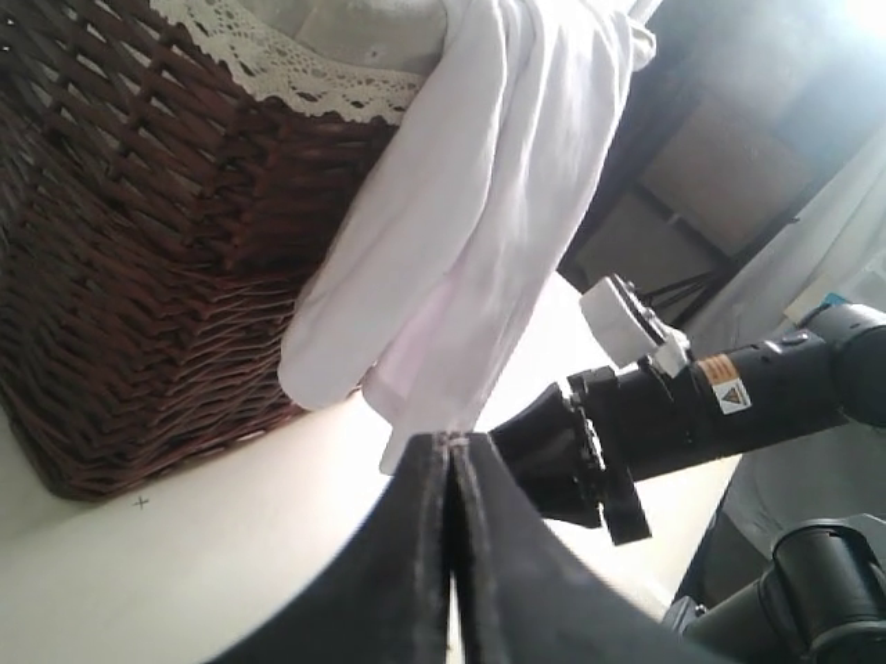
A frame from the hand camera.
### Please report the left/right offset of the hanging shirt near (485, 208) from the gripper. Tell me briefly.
Probably 18 millimetres right.

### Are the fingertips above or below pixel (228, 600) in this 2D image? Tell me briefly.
The fingertips appear above pixel (228, 600) in the 2D image.

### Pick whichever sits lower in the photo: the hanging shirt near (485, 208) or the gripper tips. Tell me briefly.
In the photo, the gripper tips appear lower than the hanging shirt near (485, 208).

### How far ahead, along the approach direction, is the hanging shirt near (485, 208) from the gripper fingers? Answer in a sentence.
That'd be 200 millimetres.

